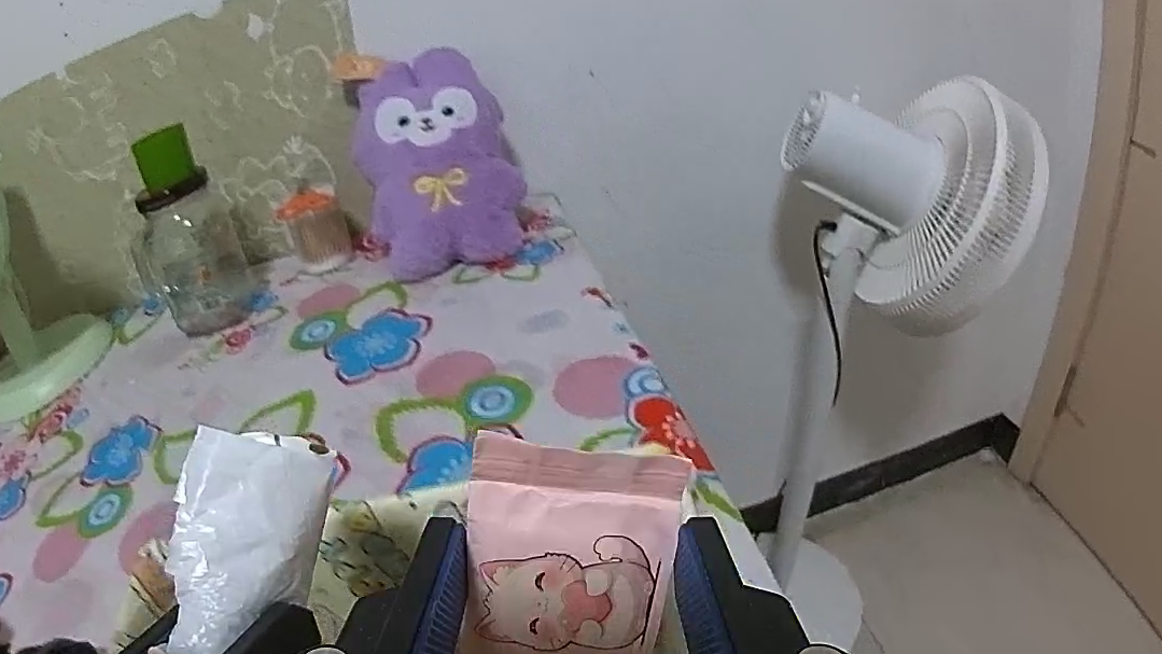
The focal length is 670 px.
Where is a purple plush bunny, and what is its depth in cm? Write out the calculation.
Location: (428, 129)
Edges: (368, 179), (502, 144)
Span in the image = √((502 − 368)² + (179 − 144)²) = 138 px
Physical span ≈ 12.1 cm
Distance = focal length × physical span / span in the image = 670 × 12.1 / 138 = 58.7 cm
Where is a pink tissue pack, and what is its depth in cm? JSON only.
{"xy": [572, 538], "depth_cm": 11.8}
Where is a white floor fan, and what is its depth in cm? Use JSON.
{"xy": [942, 193], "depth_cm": 55.9}
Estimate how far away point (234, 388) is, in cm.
46.0
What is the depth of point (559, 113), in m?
0.656
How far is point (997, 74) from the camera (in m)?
0.726
